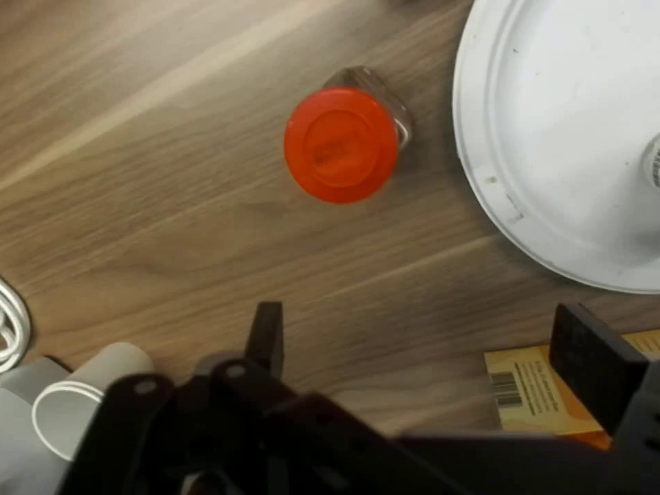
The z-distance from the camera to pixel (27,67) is 31 centimeters.
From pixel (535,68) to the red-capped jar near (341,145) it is 14 centimeters.
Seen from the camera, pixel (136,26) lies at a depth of 29 centimeters.
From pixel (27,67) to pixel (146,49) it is 8 centimeters.
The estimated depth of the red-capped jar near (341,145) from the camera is 19 centimeters.
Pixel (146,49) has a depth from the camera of 29 centimeters.
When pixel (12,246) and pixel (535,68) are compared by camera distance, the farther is pixel (12,246).
